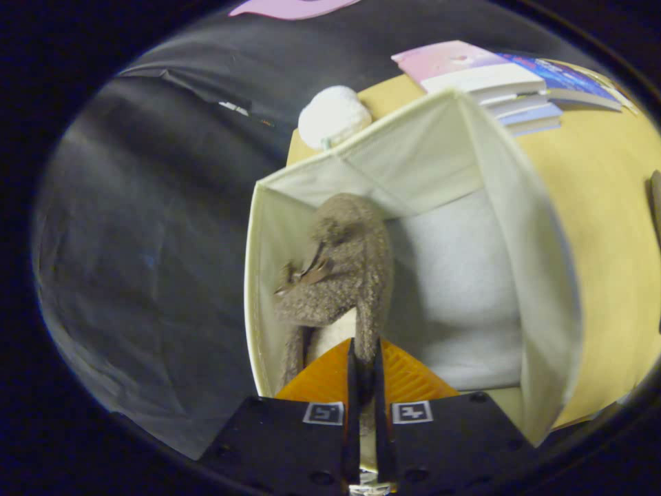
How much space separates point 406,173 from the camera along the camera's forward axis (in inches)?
6.31

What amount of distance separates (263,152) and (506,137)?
0.657 m

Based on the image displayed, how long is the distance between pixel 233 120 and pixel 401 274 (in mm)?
654

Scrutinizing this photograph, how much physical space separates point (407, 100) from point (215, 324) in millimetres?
654

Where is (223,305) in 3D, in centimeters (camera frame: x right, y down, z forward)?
(-25.3, 14.6, 46.7)

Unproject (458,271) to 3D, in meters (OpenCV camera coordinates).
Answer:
(0.129, 0.027, 0.201)

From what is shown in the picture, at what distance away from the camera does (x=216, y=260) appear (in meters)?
0.478

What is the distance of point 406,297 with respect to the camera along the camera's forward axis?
0.236m

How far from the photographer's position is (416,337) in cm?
21.8

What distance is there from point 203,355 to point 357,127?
1.974 feet

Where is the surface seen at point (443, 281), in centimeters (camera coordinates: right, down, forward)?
(11.6, 4.0, 21.0)

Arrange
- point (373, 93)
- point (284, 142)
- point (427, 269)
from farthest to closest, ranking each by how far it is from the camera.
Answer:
1. point (284, 142)
2. point (373, 93)
3. point (427, 269)

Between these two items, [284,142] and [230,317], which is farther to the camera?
[284,142]

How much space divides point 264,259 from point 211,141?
520mm

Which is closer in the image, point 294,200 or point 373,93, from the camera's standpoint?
point 294,200

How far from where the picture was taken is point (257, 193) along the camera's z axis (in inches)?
7.49

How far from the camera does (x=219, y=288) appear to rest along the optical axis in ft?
1.542

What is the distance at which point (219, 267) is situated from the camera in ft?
1.579

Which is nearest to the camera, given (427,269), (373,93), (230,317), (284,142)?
(427,269)

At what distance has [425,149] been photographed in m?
0.129

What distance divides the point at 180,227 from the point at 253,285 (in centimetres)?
38.1

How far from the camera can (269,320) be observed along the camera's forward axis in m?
0.172

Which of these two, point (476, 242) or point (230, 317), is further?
point (230, 317)
